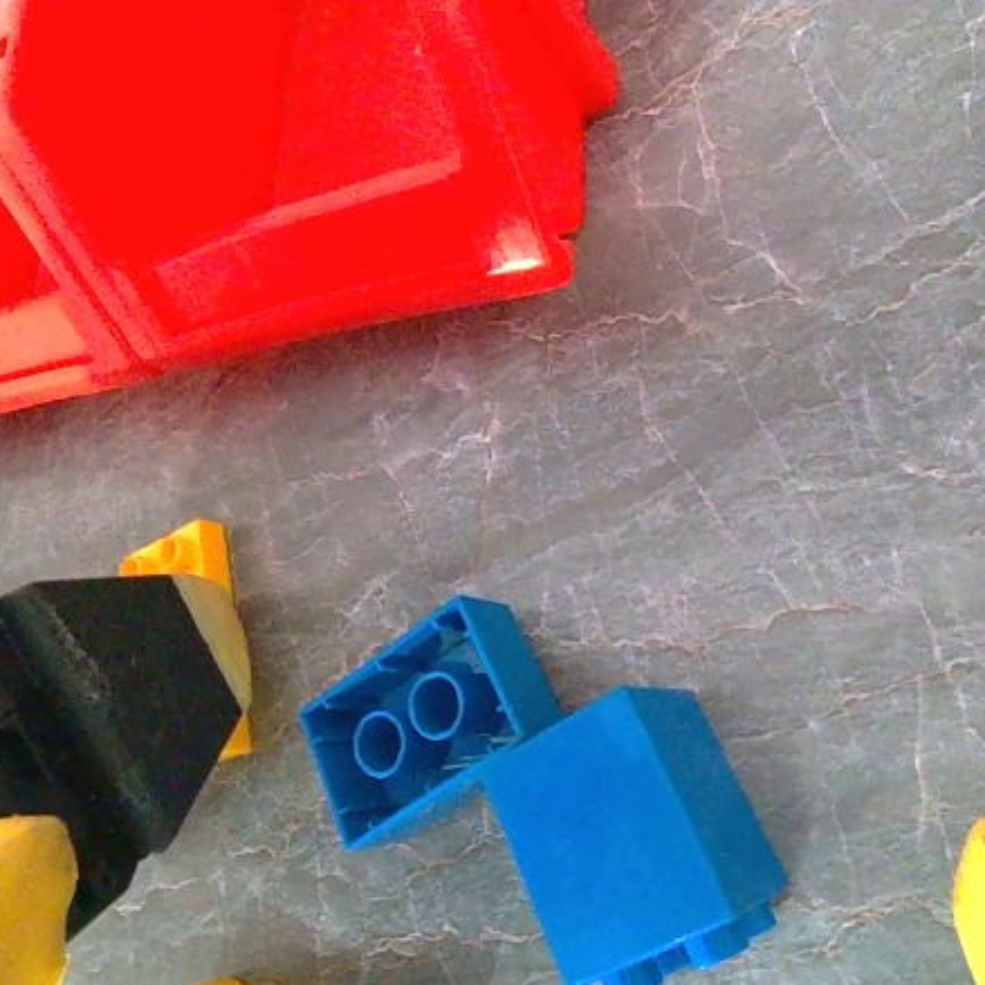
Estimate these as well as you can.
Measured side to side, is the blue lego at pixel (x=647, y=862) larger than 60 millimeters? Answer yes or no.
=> No
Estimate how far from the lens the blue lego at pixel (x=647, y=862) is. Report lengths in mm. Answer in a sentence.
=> From where the picture was taken, the blue lego at pixel (x=647, y=862) is about 135 millimeters away.
